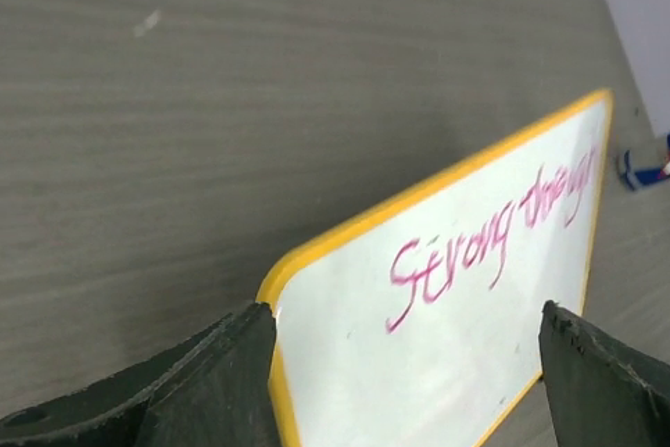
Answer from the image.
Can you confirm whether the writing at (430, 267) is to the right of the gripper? Yep
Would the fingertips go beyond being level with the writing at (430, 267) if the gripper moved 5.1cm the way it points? Nope
